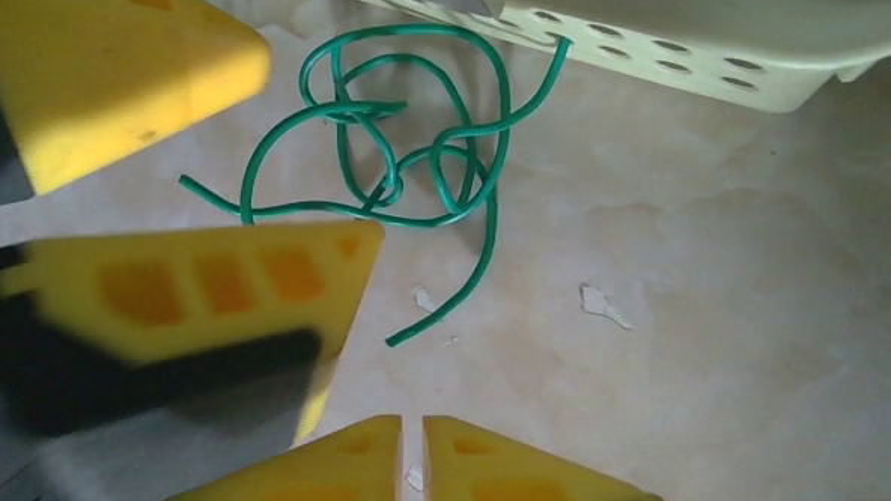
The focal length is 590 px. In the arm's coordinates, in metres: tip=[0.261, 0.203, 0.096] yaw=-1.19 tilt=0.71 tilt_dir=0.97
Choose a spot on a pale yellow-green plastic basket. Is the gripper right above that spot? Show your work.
Pale yellow-green plastic basket: pixel (748, 18)
Spot straight below the gripper: (541, 377)
Error right in the image ≈ 0.050 m
Error up in the image ≈ 0.061 m
Image right, in the arm's axes = (cos(yaw), sin(yaw)) = (cos(-1.19), sin(-1.19)) = (0.372, -0.928)
Image up, in the arm's axes = (-sin(yaw), cos(yaw)) = (0.928, 0.372)
Move = error right × image right + error up × image up = 0.050 × (0.372, -0.928) + 0.061 × (0.928, 0.372) = (0.075, -0.024) m
New position = tip + move = (0.261, 0.203) + (0.075, -0.024) = (0.336, 0.179) m
Length of the move = √(0.075² + (-0.024)²) = 0.079 m
Lined up (within 0.02 m)? 0.079 ≥ 0.02, so no
